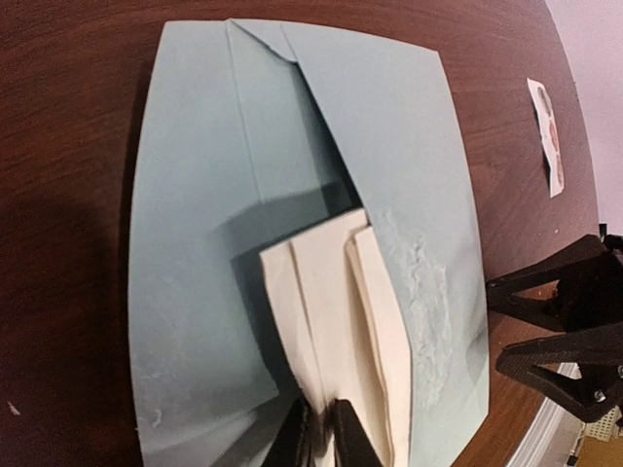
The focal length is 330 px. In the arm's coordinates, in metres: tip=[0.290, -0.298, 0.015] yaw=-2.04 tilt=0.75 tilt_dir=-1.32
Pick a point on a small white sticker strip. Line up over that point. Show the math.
Small white sticker strip: pixel (548, 136)
Spot straight below the gripper: (323, 413)
Gap right in the image: about 0.267 m
Gap up in the image: about 0.163 m
Image right, in the arm's axes = (cos(yaw), sin(yaw)) = (cos(-2.04), sin(-2.04)) = (-0.452, -0.892)
Image up, in the arm's axes = (-sin(yaw), cos(yaw)) = (0.892, -0.452)
Move = gap right * image right + gap up * image up = 0.267 * (-0.452, -0.892) + 0.163 * (0.892, -0.452) = (0.025, -0.312) m
Goal = tip + move = (0.290, -0.298) + (0.025, -0.312) = (0.315, -0.610) m
Distance to move = sqrt(0.025^2 + (-0.312)^2) = 0.313 m
Lined up already (within 0.02 m)? 0.313 >= 0.02, so no
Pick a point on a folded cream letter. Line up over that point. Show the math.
Folded cream letter: pixel (336, 311)
Spot straight below the gripper: (323, 413)
Gap right in the image: about -0.001 m
Gap up in the image: about 0.033 m
Image right, in the arm's axes = (cos(yaw), sin(yaw)) = (cos(-2.04), sin(-2.04)) = (-0.452, -0.892)
Image up, in the arm's axes = (-sin(yaw), cos(yaw)) = (0.892, -0.452)
Move = gap right * image right + gap up * image up = -0.001 * (-0.452, -0.892) + 0.033 * (0.892, -0.452) = (0.030, -0.014) m
Goal = tip + move = (0.290, -0.298) + (0.030, -0.014) = (0.320, -0.312) m
Distance to move = sqrt(0.030^2 + (-0.014)^2) = 0.033 m
Lined up already (within 0.02 m)? 0.033 >= 0.02, so no
